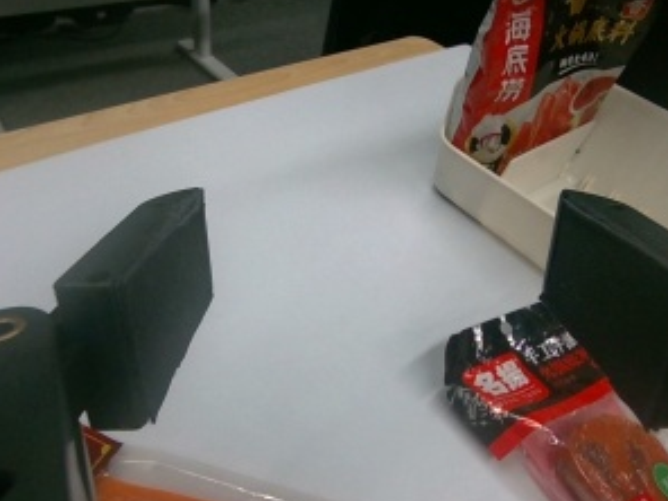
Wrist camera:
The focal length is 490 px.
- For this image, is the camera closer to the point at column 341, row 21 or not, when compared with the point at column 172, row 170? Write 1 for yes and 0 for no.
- 0
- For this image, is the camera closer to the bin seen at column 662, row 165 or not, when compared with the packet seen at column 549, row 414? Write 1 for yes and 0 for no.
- 0
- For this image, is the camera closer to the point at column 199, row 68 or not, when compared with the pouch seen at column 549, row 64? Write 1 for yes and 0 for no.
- 0
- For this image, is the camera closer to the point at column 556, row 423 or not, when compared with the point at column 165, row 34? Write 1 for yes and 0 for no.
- 1
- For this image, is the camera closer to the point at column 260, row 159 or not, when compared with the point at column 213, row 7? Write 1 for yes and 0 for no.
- 1
